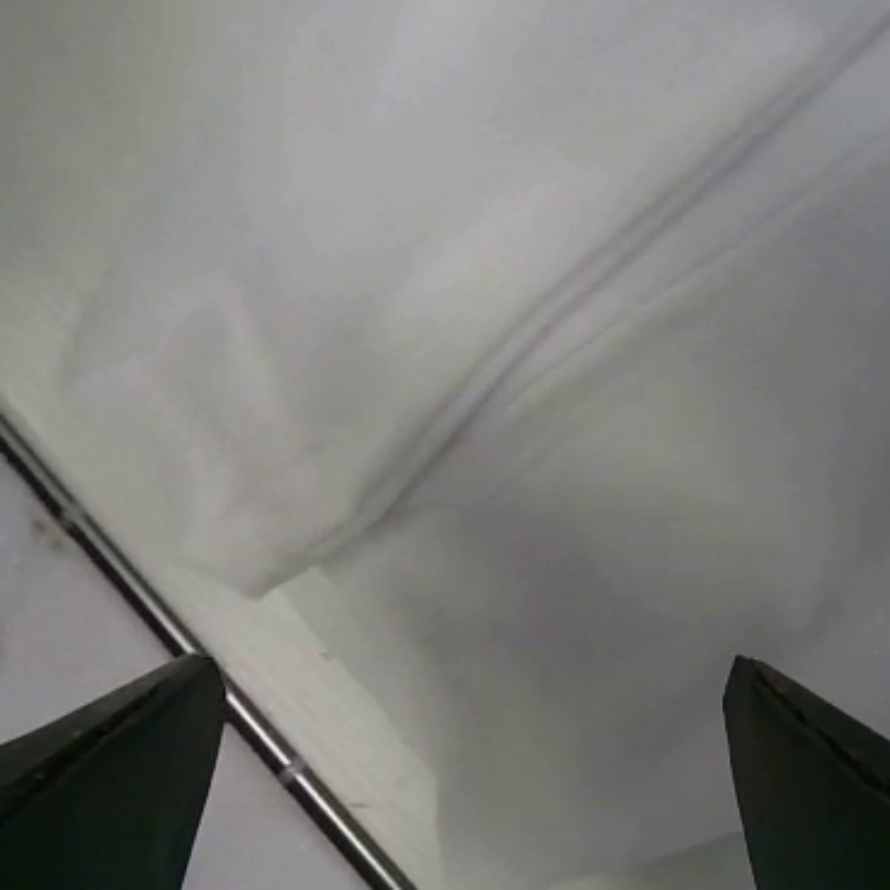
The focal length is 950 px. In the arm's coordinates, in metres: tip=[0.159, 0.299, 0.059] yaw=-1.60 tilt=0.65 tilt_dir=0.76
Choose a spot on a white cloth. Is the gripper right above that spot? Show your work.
White cloth: at (653, 328)
Going straight down, the gripper lands at: (603, 561)
Offset right in the image ≈ 0.008 m
Offset up in the image ≈ 0.046 m
Image right, in the arm's axes = (cos(yaw), sin(yaw)) = (cos(-1.60), sin(-1.60)) = (-0.029, -1.000)
Image up, in the arm's axes = (-sin(yaw), cos(yaw)) = (1.000, -0.029)
Move = offset right · image right + offset up · image up = 0.008 · (-0.029, -1.000) + 0.046 · (1.000, -0.029) = (0.046, -0.009) m
Target = tip + move = (0.159, 0.299) + (0.046, -0.009) = (0.205, 0.290) m
Distance to move = √(0.046² + (-0.009)²) = 0.047 m
Lined up (within 0.02 m)? 0.047 ≥ 0.02, so no
